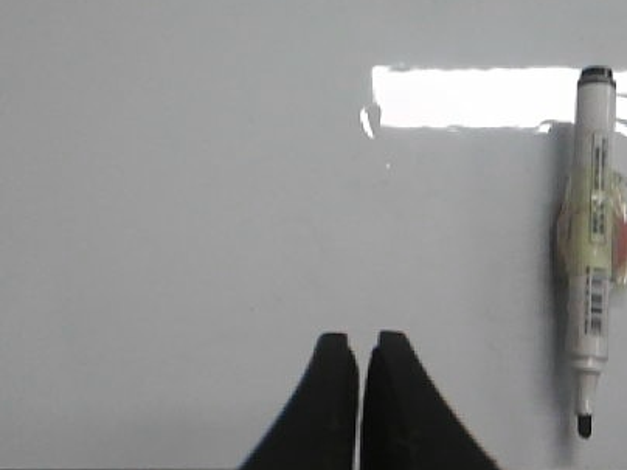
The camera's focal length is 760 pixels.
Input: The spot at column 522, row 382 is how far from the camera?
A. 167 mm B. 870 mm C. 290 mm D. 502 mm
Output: C
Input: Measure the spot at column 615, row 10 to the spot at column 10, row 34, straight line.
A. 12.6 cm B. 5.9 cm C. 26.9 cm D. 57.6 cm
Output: C
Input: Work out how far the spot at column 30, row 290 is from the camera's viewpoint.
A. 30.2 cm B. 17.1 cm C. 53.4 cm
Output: A
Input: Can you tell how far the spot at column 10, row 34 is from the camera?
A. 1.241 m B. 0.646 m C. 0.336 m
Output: C
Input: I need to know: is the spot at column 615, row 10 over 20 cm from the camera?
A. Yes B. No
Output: A
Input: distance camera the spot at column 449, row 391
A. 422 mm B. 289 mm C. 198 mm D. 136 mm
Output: B
